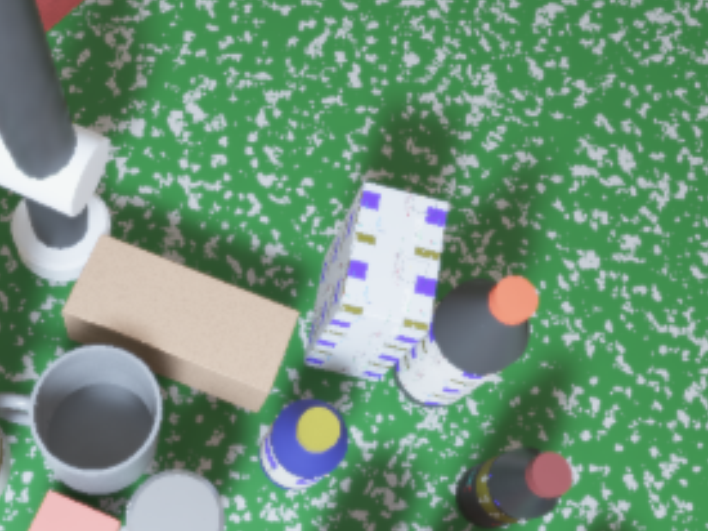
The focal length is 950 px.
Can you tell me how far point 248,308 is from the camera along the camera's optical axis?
2.414 feet

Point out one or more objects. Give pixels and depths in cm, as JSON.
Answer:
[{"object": "can", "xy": [173, 521], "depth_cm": 63.2}, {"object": "bottle", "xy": [513, 488], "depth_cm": 69.9}]

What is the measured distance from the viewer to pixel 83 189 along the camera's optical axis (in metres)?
0.658

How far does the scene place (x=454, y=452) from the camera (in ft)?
2.677

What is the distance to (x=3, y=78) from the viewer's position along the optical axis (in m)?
0.481

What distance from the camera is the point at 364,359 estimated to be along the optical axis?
2.518ft

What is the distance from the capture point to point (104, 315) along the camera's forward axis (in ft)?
2.328

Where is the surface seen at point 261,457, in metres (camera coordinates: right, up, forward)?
(-0.076, -0.154, 0.767)

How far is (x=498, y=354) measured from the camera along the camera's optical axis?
0.683m

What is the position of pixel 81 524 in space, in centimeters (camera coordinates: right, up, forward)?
(-19.8, -18.6, 68.0)

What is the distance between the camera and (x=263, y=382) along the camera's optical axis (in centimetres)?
71.9
